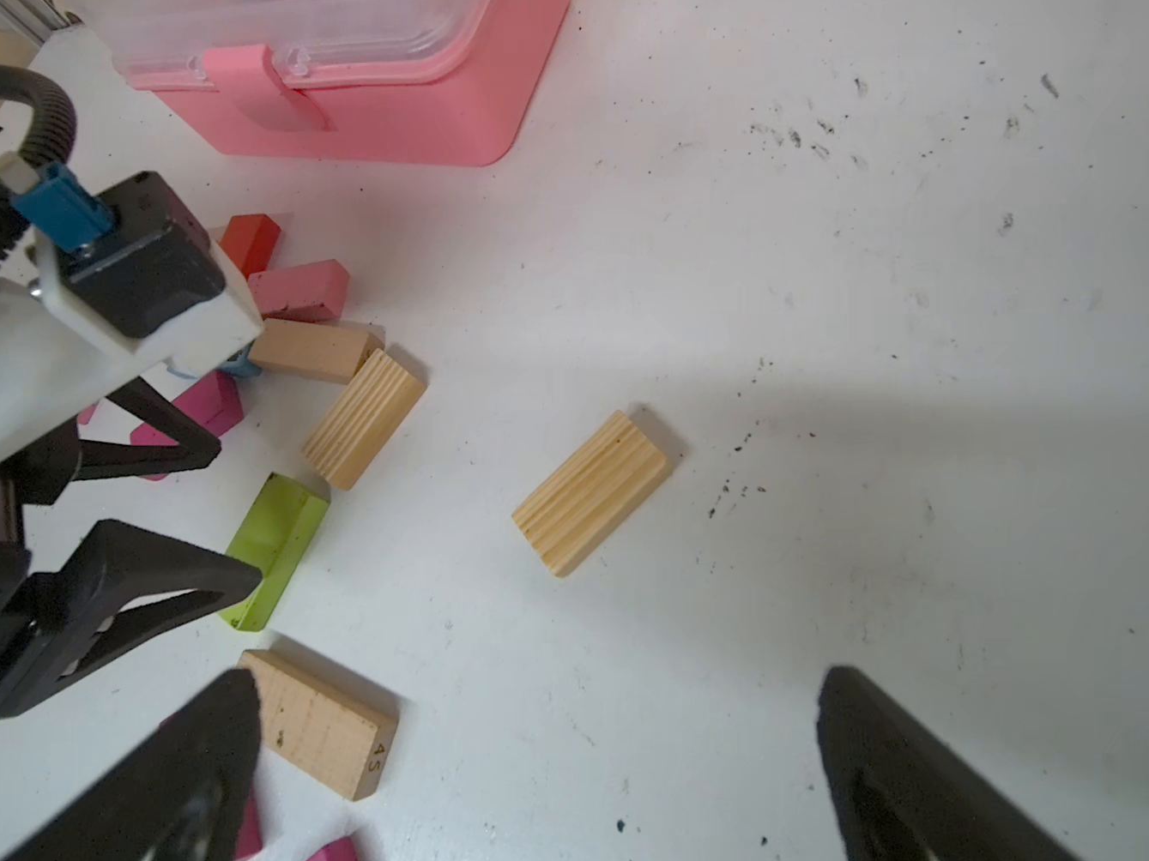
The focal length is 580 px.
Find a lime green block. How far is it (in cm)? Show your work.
Location: (277, 547)
Edges: (234, 537), (295, 570)
Size in pixels = sqrt((295 - 234)^2 + (570 - 537)^2) = 69 px
Physical size: about 3.4 cm
Distance = focal length * physical size / size in pixels = 580 * 3.4 / 69 = 28.6 cm
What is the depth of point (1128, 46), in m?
0.24
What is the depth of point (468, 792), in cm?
21.2
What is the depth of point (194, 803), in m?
0.08
